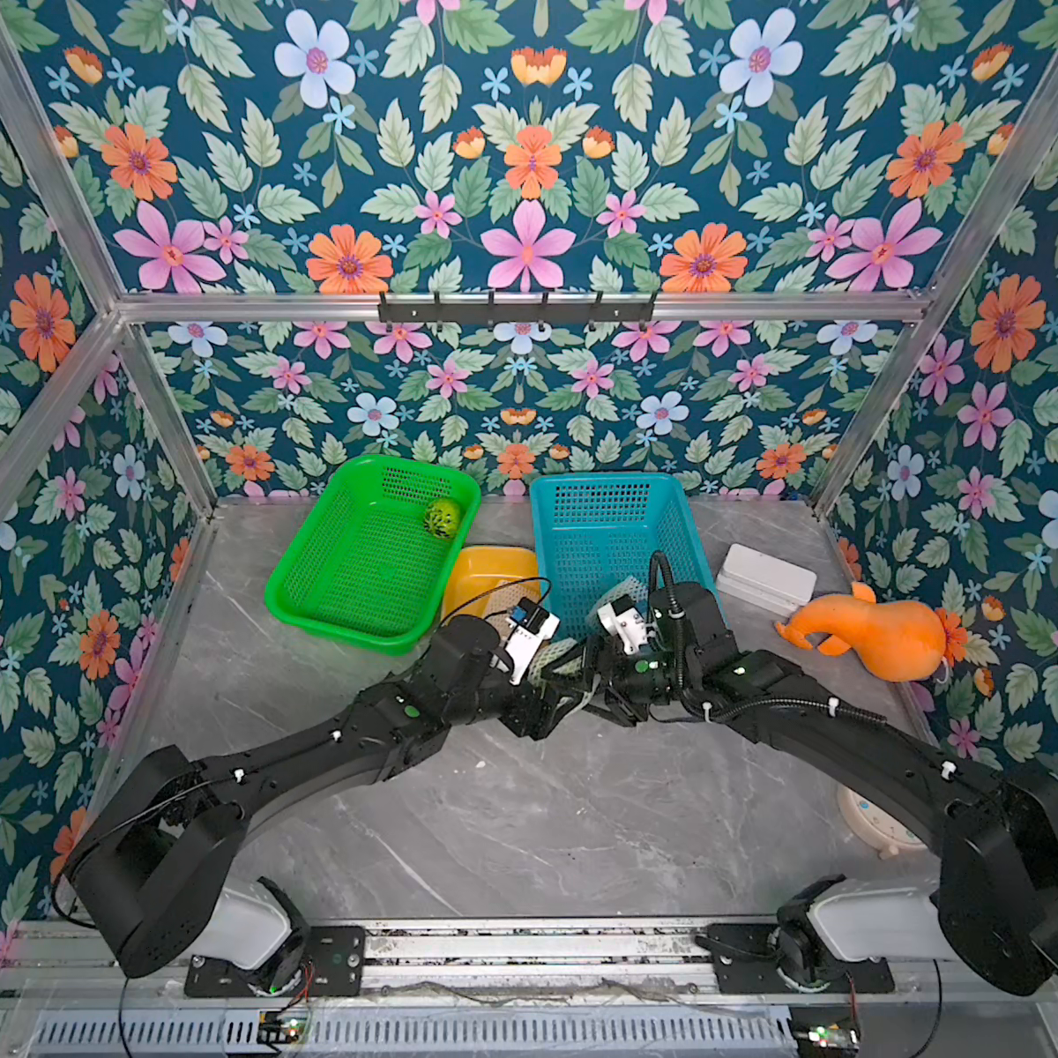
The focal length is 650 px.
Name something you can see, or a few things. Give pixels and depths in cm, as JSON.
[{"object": "dark speckled custard apple", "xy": [441, 519], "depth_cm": 111.1}, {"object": "orange toy duck", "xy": [889, 641], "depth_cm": 93.8}, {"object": "green plastic basket", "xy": [366, 569], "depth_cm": 111.7}]
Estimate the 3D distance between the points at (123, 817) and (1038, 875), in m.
0.641
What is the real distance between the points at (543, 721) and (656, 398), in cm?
63.5
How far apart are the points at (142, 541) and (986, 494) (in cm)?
126.2
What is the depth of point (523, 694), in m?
0.719
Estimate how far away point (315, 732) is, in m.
0.551
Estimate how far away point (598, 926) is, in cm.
78.5
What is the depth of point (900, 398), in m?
1.048
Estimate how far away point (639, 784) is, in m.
0.892
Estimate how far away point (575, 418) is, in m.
1.130
